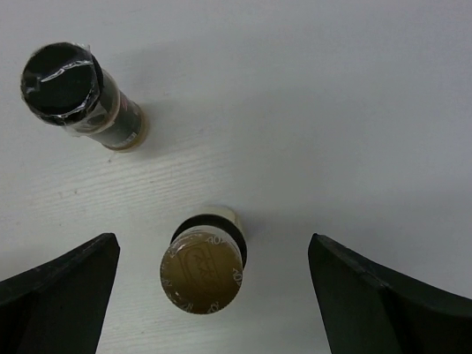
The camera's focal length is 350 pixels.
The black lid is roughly 39 mm across.
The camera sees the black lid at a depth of 166 mm.
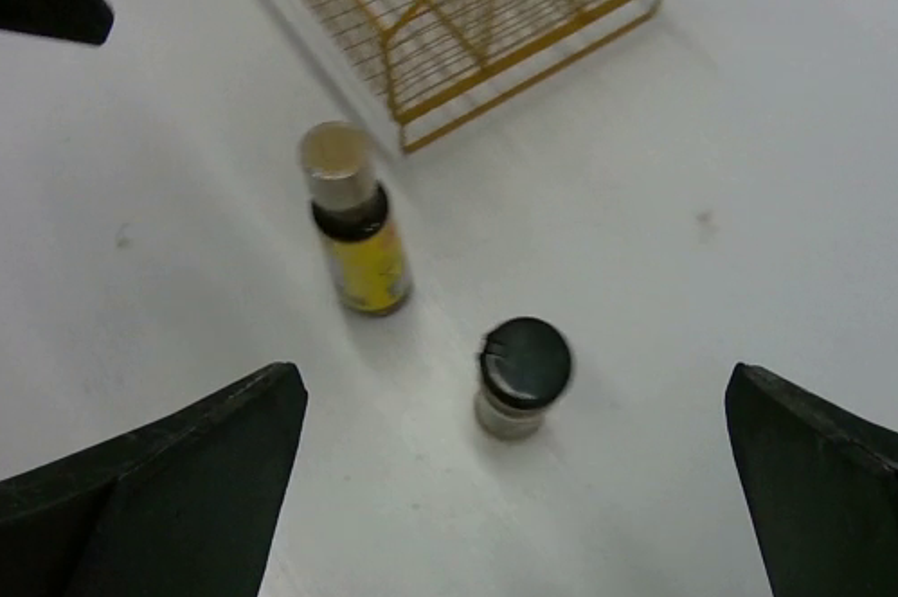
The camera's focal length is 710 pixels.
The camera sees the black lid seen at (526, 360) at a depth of 302 mm.
